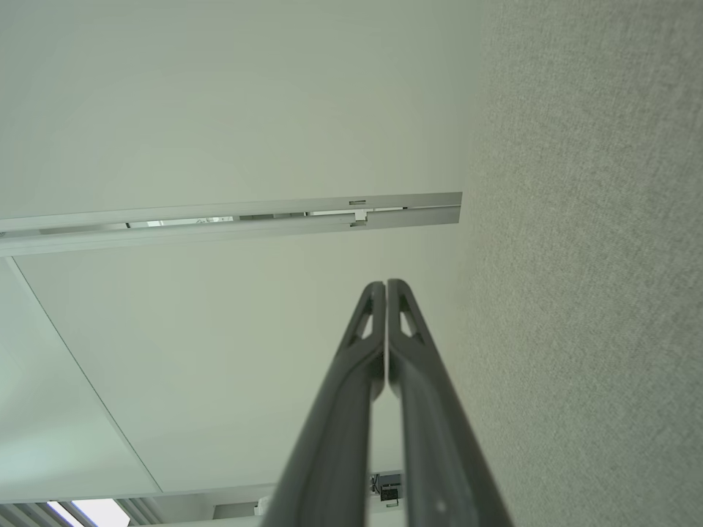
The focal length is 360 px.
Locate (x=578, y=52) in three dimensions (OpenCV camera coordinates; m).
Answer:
(0.121, -0.113, 0.183)

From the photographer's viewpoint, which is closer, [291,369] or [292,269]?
[292,269]

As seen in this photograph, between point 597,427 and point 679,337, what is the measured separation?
3.05 inches

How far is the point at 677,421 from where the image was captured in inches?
5.36

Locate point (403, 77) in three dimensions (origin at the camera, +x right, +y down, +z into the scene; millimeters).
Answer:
(95, -335, 644)

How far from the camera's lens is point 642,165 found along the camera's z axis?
145mm

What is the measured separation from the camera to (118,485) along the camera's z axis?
1.293 m

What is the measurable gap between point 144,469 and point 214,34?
4.406 feet

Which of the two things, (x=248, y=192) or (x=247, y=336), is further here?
(x=247, y=336)

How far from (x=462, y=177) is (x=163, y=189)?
2.022 ft

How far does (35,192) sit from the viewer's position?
0.763 m

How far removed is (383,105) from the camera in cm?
67.1

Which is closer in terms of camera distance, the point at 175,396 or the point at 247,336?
the point at 247,336

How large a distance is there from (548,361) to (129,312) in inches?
38.07

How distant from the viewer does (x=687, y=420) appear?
132 mm

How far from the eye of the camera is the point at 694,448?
0.129 meters

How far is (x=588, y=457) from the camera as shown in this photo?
0.635ft

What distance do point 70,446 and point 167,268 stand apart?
791mm

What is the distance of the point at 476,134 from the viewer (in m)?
0.356

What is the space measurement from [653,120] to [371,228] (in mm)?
675

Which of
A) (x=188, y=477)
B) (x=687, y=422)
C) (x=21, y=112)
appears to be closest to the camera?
(x=687, y=422)

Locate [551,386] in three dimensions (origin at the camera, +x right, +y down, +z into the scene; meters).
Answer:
(0.129, 0.080, 0.226)

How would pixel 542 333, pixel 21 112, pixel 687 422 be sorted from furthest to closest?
pixel 21 112, pixel 542 333, pixel 687 422
